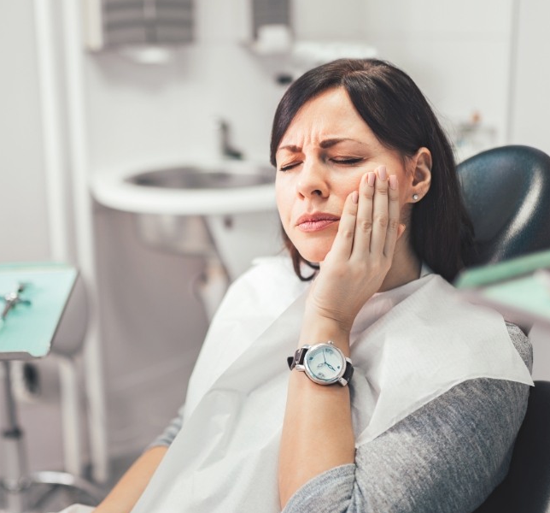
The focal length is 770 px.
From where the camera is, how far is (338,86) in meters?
1.16

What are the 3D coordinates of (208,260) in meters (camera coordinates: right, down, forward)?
(-0.19, 0.01, 2.23)

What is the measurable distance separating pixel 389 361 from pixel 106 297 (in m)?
1.64

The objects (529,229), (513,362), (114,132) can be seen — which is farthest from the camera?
(114,132)

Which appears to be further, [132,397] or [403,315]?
[132,397]

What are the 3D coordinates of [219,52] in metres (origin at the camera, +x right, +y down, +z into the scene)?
(-0.18, -0.67, 2.53)

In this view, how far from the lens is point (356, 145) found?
111 centimetres

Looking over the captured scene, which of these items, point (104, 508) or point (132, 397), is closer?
point (104, 508)

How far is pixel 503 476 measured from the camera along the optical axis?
3.36 ft

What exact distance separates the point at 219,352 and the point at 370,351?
312mm

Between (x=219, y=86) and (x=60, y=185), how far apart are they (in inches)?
25.4

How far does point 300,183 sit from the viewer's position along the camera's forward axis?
1133 mm

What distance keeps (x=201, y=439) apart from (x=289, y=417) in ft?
0.68

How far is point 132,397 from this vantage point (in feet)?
8.80

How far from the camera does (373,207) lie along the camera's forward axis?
3.55ft

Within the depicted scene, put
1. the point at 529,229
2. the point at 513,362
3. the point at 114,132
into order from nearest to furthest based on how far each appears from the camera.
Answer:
the point at 513,362 → the point at 529,229 → the point at 114,132

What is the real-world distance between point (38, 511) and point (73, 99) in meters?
1.17

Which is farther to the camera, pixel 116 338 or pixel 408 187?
pixel 116 338

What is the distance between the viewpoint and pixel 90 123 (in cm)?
232

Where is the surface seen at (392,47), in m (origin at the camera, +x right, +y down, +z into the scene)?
(0.40, -0.71, 2.62)

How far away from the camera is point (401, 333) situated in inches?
43.2

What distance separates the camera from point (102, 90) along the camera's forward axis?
234 centimetres

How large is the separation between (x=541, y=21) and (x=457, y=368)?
1.33 m
